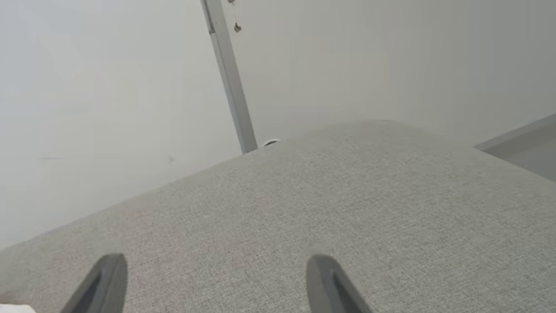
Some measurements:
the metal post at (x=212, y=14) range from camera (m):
0.587
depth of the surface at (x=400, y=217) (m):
0.324
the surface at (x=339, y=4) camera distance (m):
0.678
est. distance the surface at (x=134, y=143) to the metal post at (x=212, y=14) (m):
0.194
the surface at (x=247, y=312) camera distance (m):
0.262
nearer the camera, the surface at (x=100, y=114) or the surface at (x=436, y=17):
surface at (x=100, y=114)
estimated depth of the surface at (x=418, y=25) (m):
0.753
